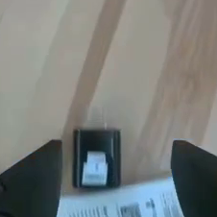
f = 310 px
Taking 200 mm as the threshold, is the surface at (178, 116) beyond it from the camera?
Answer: Yep
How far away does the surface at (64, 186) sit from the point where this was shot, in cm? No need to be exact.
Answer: 22 cm
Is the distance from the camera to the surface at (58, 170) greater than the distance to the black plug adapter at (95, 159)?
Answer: Nope
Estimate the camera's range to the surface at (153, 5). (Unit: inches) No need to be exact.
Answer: 10 in
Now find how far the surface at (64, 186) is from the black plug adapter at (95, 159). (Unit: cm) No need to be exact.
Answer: 4 cm
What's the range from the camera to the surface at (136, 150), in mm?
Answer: 234 mm
